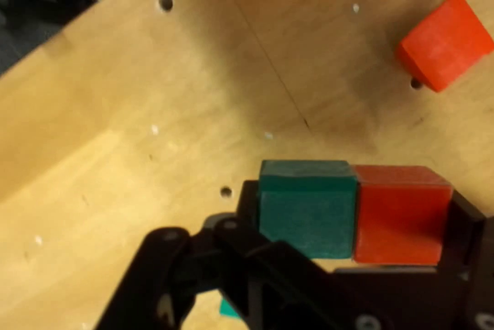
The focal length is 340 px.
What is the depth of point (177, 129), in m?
0.243
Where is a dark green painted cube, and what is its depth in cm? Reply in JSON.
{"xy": [306, 187], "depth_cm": 13.9}
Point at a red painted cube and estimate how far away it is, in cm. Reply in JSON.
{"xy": [404, 193], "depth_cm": 13.8}
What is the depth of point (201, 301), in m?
0.293
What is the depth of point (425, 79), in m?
0.203
